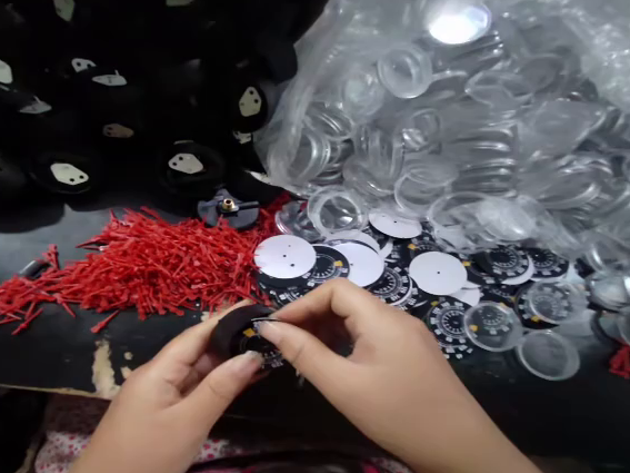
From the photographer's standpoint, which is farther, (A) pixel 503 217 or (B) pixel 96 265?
(A) pixel 503 217

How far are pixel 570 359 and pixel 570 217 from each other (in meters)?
0.162

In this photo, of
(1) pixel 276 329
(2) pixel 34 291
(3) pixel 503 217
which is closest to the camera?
(1) pixel 276 329

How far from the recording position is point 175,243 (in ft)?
0.781

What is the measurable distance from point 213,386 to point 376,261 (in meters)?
0.172

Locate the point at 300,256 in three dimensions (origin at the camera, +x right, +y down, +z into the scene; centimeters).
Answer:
(-1.1, 2.1, 27.0)

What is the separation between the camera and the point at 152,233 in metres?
0.243

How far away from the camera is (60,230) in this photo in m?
0.246

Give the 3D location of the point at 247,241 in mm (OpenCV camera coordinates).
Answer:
(-51, 5, 266)

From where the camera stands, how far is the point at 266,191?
11.45 inches

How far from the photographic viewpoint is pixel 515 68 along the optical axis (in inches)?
13.29

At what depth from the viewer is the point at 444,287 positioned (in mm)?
295

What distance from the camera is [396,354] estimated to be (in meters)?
0.158

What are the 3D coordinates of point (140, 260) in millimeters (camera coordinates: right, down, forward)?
(-119, 22, 229)

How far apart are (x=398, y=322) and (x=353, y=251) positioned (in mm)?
122

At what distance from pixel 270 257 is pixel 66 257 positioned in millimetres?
151

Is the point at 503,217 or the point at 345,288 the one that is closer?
the point at 345,288

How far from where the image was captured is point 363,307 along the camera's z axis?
173 millimetres

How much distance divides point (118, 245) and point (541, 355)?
339mm

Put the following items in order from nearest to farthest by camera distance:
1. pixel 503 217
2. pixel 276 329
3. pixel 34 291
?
pixel 276 329
pixel 34 291
pixel 503 217

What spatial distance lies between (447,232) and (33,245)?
0.325 metres

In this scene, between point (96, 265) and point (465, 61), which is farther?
point (465, 61)

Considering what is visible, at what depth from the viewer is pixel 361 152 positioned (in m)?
0.304
